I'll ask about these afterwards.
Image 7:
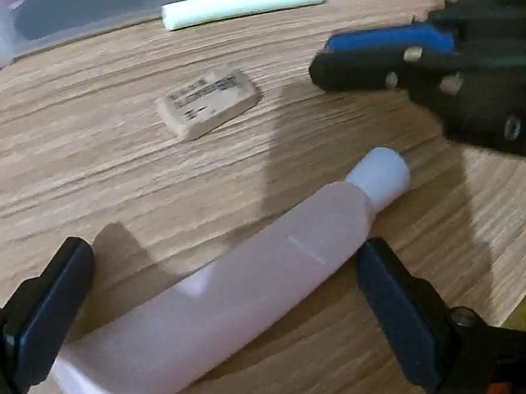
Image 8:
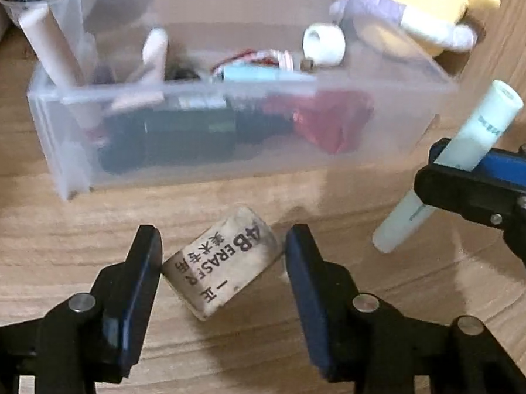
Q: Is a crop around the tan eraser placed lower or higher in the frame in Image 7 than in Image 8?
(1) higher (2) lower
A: (1) higher
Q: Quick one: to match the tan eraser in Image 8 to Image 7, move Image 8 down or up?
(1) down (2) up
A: (2) up
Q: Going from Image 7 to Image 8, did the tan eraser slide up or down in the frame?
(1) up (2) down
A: (2) down
